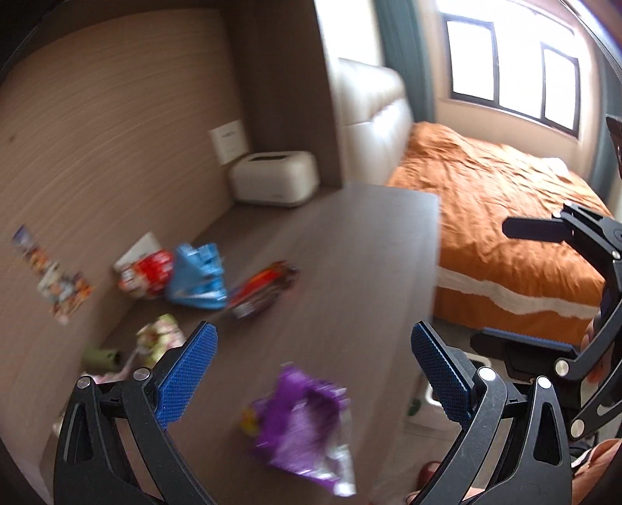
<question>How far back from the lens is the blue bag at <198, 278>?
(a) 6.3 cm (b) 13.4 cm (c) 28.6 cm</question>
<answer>(c)</answer>
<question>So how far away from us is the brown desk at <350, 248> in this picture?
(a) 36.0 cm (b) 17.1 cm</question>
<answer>(a)</answer>
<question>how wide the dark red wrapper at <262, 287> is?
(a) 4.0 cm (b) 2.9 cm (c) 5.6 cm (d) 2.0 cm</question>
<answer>(a)</answer>
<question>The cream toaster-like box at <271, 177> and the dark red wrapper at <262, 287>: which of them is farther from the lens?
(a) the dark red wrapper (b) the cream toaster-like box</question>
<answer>(b)</answer>
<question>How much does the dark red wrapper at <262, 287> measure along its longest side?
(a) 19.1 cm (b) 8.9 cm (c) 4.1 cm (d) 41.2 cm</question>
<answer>(b)</answer>
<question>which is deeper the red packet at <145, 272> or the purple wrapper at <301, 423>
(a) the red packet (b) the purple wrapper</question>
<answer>(a)</answer>
